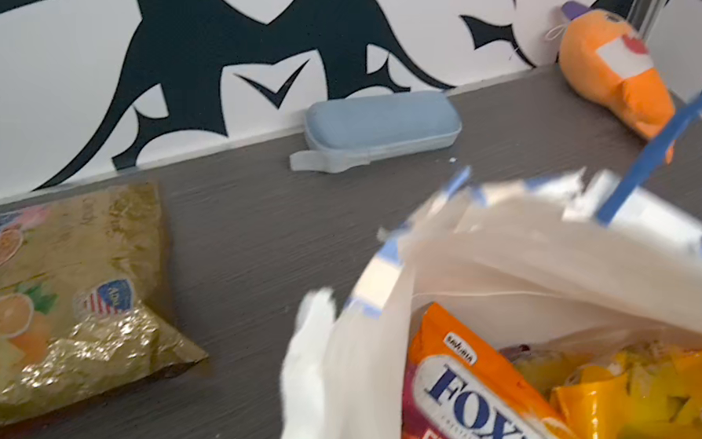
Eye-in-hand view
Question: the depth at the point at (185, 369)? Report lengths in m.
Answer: 0.421m

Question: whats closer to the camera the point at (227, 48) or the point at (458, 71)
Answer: the point at (227, 48)

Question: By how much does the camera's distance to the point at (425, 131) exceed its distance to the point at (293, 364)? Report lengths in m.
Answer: 0.468m

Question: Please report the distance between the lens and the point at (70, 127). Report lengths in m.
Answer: 0.581m

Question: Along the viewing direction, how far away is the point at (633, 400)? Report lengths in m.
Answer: 0.275m

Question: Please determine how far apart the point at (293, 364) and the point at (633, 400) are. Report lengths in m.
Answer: 0.237m

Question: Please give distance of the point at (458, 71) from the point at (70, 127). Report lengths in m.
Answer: 0.477m

